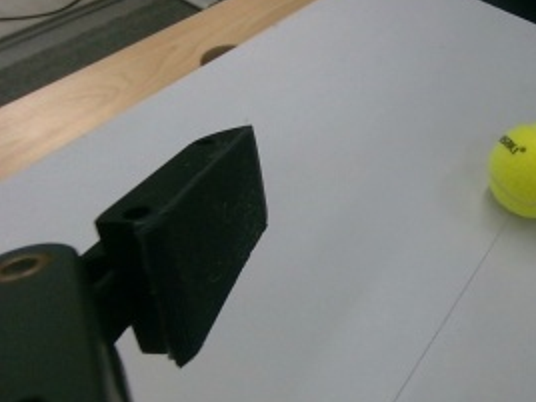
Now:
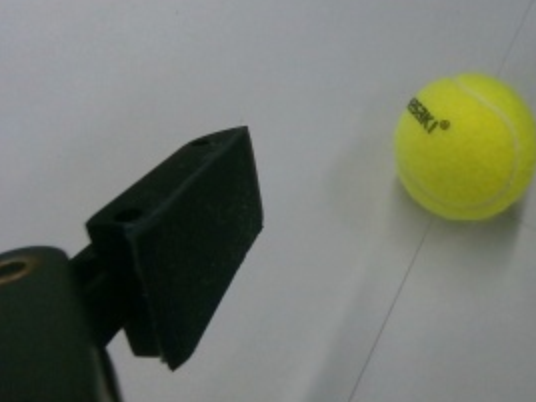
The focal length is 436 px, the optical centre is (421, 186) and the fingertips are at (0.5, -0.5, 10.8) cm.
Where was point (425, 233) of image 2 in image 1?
[503, 225]
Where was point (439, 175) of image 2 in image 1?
[516, 180]
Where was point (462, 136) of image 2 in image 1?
[533, 156]
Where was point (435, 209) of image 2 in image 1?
[511, 206]
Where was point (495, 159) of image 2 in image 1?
out of view
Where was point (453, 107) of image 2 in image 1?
[528, 139]
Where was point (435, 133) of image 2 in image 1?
[516, 154]
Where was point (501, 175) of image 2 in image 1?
out of view
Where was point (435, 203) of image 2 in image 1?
[511, 199]
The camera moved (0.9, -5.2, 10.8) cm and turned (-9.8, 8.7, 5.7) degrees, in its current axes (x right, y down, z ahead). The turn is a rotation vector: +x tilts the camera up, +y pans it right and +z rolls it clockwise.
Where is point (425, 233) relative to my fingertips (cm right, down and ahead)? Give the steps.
Match in image 1: (503, 225)
Lens distortion: small
Without the rotation = (503, 225) rotated by (9.8, -8.7, -5.7) degrees = (436, 145)
Disparity in y = 145 - 233 = -88 px
Pixels from centre = 145 - 186 = -41 px
Depth = (focal length * move down - pixels from centre * move ahead) / disparity = (436 * (-5.2) - (-41) * 10.8) / (-88) = (-2267.2 - (-442.8)) / (-88) = -1824.4 / (-88) = 20.7 cm
Right of the camera = (x - centre x) * depth / focal length = (425 - 421) * 20.7 / 436 = 0.2 cm
Down from the camera = (y - centre y) * depth / focal length = (233 - 186) * 20.7 / 436 = 2.2 cm
From the fingertips = (right, down, depth) - fingertips = (0.2, 2.2, 20.7) - (0.5, -0.5, 10.8) = (-0.3, 2.7, 9.9) cm
Would the fingertips close on that exact spot? no
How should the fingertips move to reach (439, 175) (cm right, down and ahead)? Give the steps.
Match in image 1: (516, 180)
Lens distortion: small
Without the rotation = (516, 180) rotated by (9.8, -8.7, -5.7) degrees = (445, 99)
Disparity in y = 99 - 175 = -76 px
Pixels from centre = 99 - 186 = -87 px
Depth = (focal length * move down - pixels from centre * move ahead) / disparity = (436 * (-5.2) - (-87) * 10.8) / (-76) = (-2267.2 - (-939.6)) / (-76) = -1327.6 / (-76) = 17.5 cm
Right of the camera = (x - centre x) * depth / focal length = (439 - 421) * 17.5 / 436 = 0.7 cm
Down from the camera = (y - centre y) * depth / focal length = (175 - 186) * 17.5 / 436 = -0.4 cm
From the fingertips = (right, down, depth) - fingertips = (0.7, -0.4, 17.5) - (0.5, -0.5, 10.8) = (0.2, 0.1, 6.7) cm
Would the fingertips close on that exact spot? no
